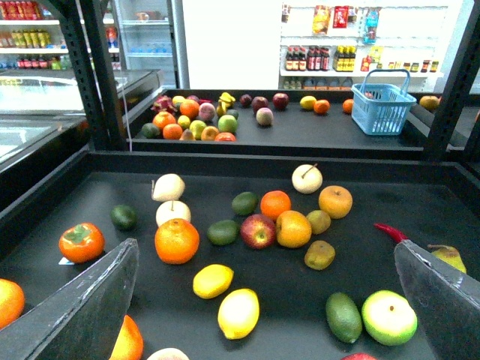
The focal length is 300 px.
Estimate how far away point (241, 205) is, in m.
0.817
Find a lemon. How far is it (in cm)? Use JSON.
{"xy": [212, 280], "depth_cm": 57.3}
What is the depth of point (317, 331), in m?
0.523
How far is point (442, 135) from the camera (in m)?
0.988
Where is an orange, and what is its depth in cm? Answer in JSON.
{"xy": [177, 238], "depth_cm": 63.0}
